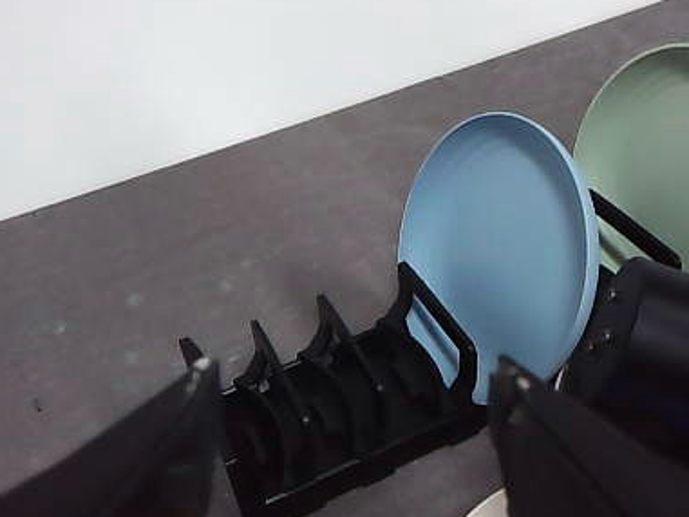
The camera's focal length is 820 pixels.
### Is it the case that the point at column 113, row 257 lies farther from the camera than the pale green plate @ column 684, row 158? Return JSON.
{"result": true}

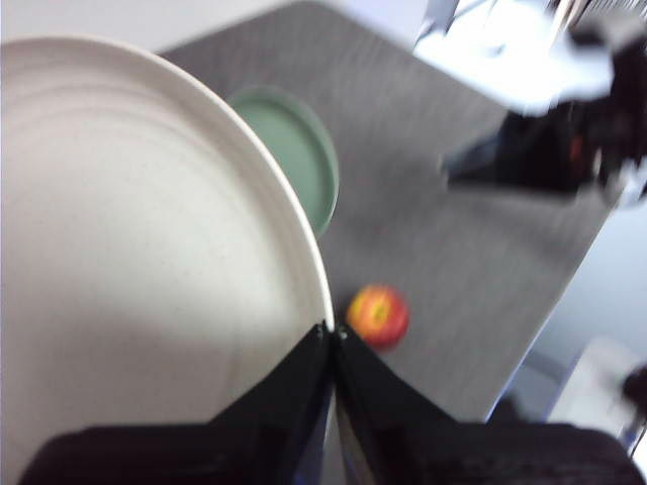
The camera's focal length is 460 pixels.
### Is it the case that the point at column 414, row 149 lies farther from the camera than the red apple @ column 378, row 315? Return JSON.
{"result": true}

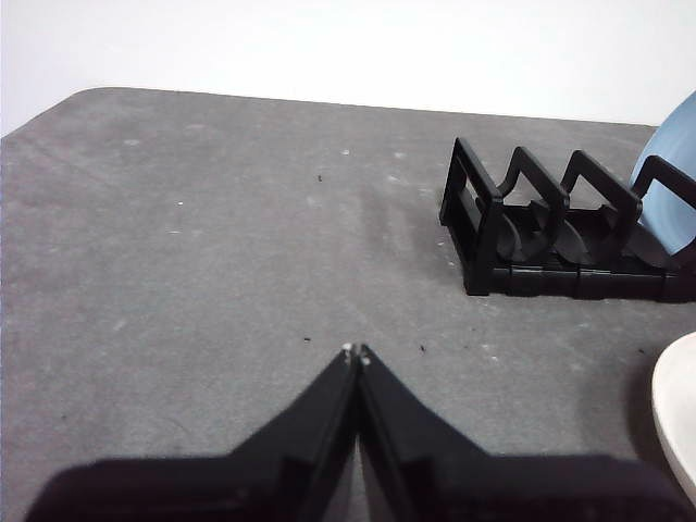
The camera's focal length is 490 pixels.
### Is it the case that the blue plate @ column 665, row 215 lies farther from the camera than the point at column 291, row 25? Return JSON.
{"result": false}

